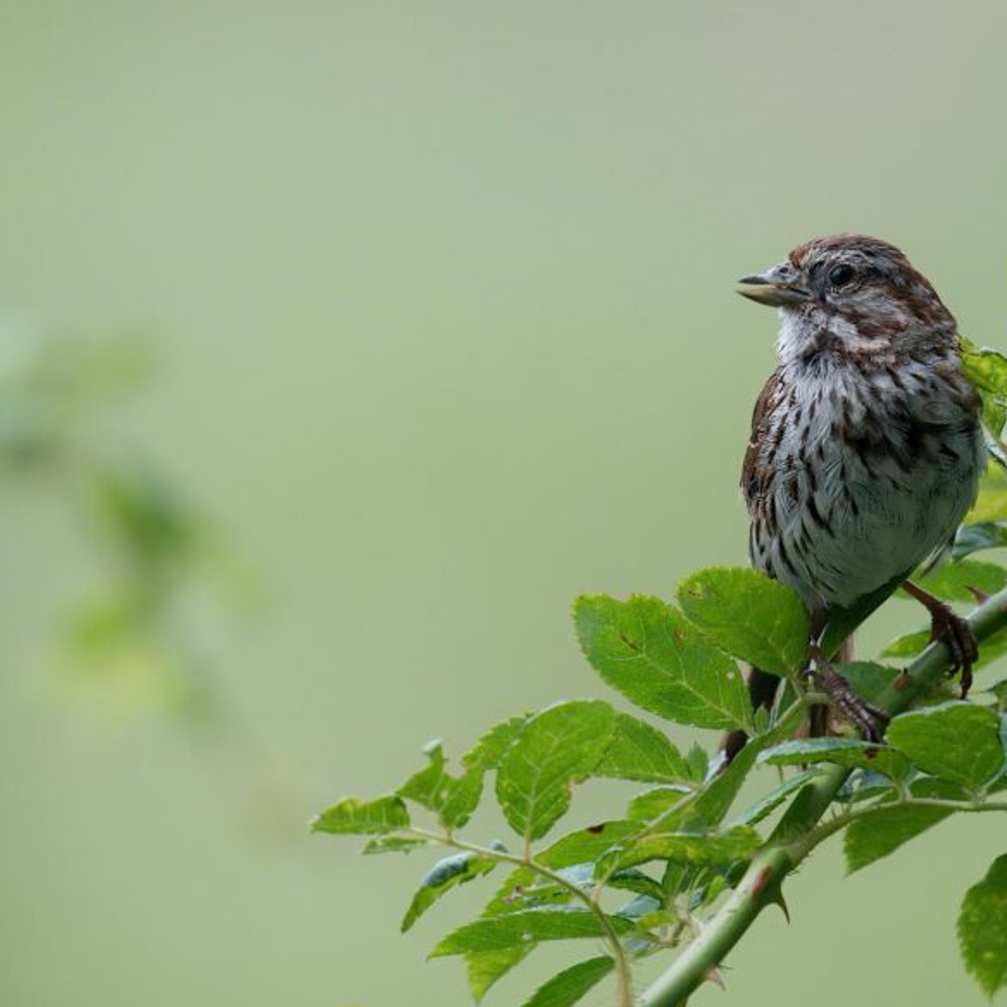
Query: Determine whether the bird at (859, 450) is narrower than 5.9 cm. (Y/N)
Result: Y
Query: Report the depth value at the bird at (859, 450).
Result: approximately 45.1 cm
